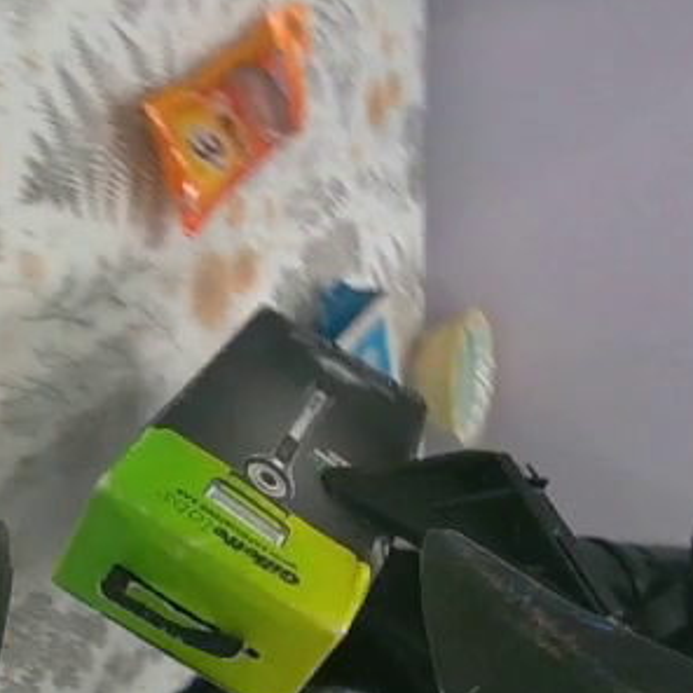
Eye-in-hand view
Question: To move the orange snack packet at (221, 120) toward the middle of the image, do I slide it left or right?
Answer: right

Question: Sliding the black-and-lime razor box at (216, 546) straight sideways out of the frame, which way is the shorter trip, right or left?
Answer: left

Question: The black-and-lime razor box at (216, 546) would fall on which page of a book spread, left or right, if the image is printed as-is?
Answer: left

